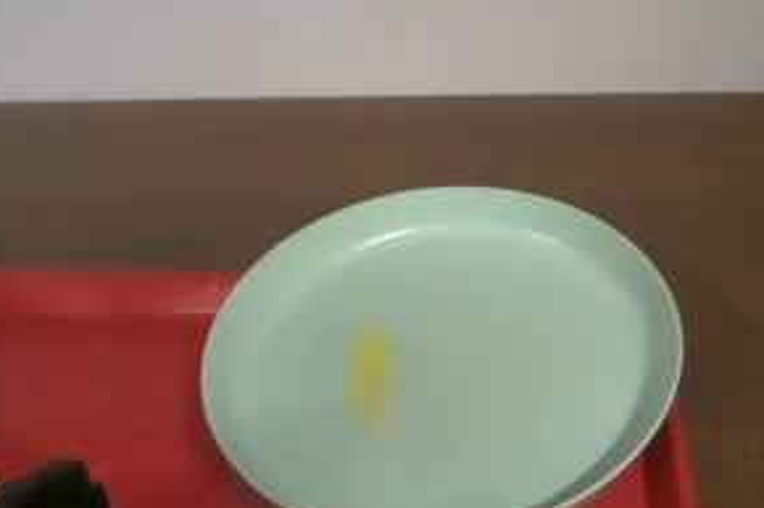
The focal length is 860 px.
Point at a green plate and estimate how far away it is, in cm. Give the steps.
Pixel: (443, 364)
Opposite edges: (204, 365), (678, 365)
Span in pixels = 678 - 204 = 474 px
Real span ~ 18.3 cm
Depth = focal length * real span / span in pixels = 860 * 18.3 / 474 = 33.2 cm
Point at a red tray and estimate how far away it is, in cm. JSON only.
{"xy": [40, 359], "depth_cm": 37.2}
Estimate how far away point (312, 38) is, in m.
0.606
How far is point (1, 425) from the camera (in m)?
0.338
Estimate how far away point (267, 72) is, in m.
0.620
